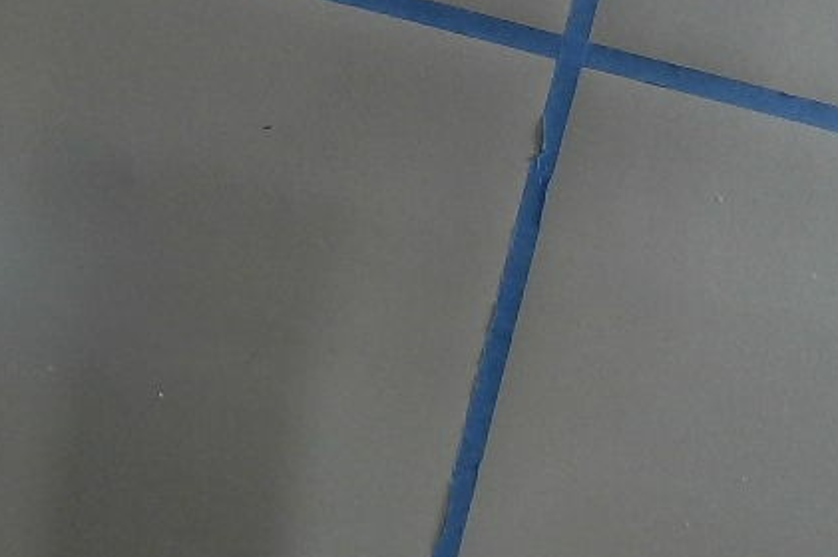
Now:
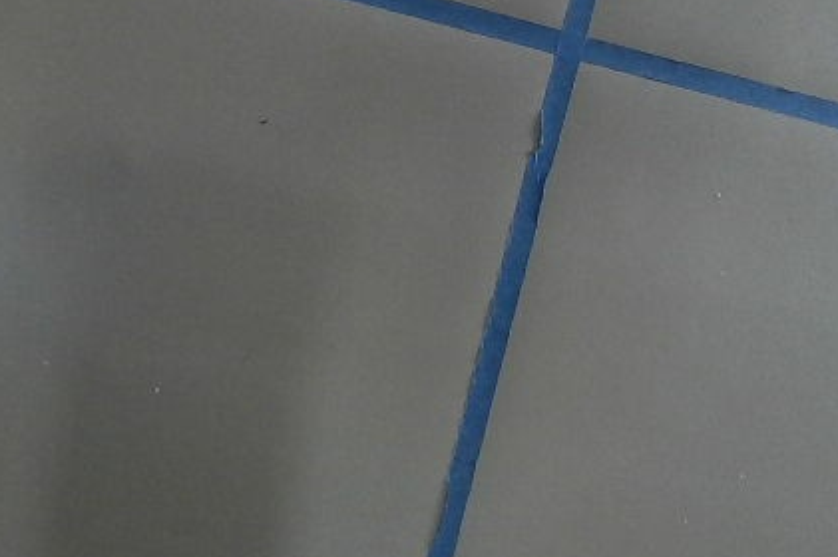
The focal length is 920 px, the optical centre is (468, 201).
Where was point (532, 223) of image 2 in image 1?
[534, 227]
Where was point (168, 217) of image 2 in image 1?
[171, 222]
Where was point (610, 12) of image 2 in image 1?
[611, 17]
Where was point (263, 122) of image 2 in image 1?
[266, 127]
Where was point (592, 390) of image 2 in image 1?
[594, 394]
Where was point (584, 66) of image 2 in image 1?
[586, 71]
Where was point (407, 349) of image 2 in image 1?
[409, 353]
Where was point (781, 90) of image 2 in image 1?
[782, 94]
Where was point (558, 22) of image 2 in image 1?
[560, 27]
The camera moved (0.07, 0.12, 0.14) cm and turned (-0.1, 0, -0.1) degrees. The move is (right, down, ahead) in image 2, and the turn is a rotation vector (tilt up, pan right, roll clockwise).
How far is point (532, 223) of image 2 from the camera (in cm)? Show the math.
Same point in image 1: (534, 227)
Lens distortion: small
Corrected for the turn = (534, 227) rotated by (0.1, 0, 0.1) degrees = (534, 226)
Shift in y = 226 - 223 = 3 px, too small to triangulate
Estimated depth ≈ 36.7 cm
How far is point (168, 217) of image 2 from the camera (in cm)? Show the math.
Same point in image 1: (171, 222)
Lens distortion: small
Corrected for the turn = (171, 222) rotated by (0.1, 0, 0.1) degrees = (171, 220)
Shift in x = 171 - 168 = 3 px, too small to triangulate
Estimated depth ≈ 35.9 cm
